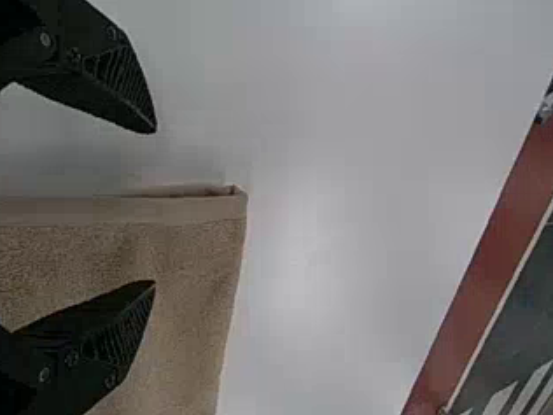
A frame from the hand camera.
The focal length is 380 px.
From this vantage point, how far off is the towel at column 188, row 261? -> Approximately 25 centimetres.
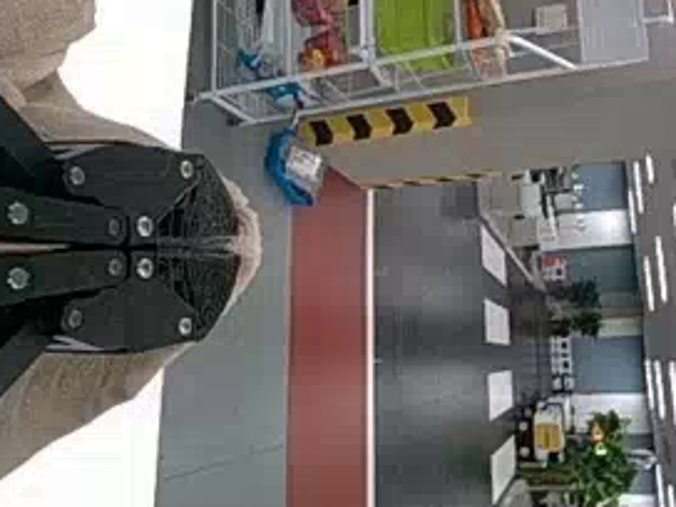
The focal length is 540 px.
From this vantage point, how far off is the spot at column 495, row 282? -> Approximately 743 centimetres.
